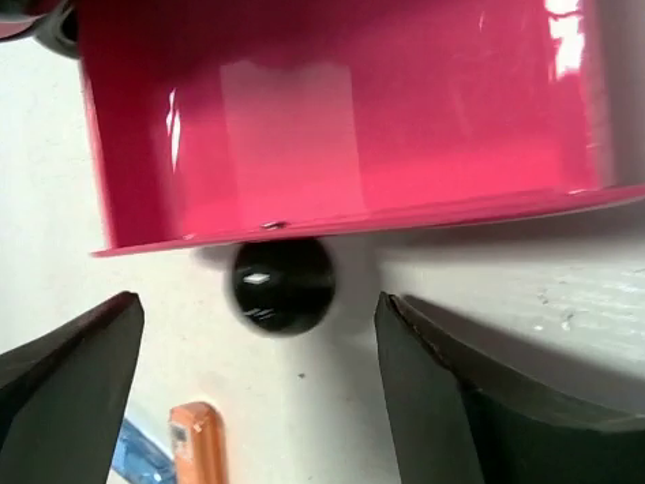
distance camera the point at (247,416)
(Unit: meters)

0.211 m.

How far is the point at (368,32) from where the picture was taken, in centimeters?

14.5 cm.

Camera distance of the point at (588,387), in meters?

0.119 m.

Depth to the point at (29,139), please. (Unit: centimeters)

39.9 cm.

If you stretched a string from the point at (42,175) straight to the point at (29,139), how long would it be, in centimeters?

4.2 cm.

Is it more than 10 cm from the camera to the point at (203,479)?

Yes.

